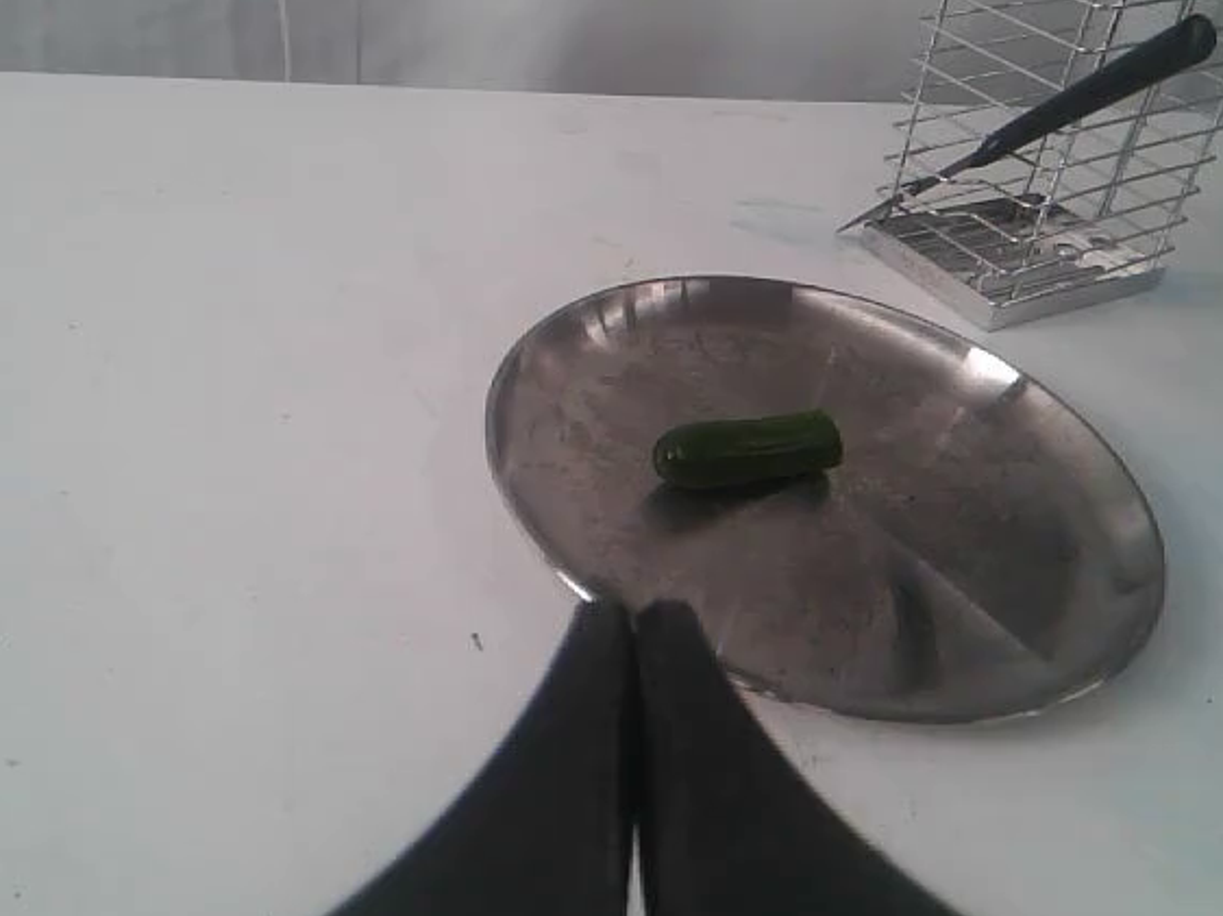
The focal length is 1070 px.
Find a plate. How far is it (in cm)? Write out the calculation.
Position in the image: (967, 573)
Endpoints: (518, 342), (1137, 652)
Size in pixels = sqrt((1137 - 518)^2 + (652 - 342)^2) = 692 px
True size ≈ 25.3 cm
Depth = focal length * true size / size in pixels = 1070 * 25.3 / 692 = 39.1 cm
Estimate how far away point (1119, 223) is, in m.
0.710
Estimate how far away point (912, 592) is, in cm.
37.6
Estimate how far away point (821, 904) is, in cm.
6.4
